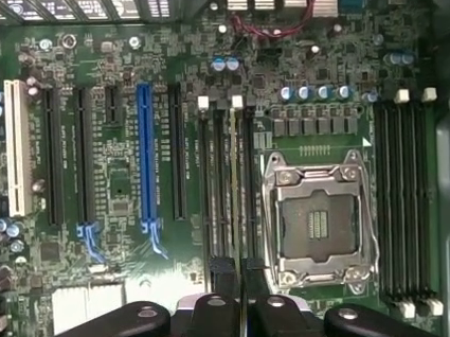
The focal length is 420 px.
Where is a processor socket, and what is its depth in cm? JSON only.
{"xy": [319, 236], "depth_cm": 29.1}
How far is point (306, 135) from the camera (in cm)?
29.2
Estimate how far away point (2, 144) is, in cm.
27.2
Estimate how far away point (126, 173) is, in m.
0.281
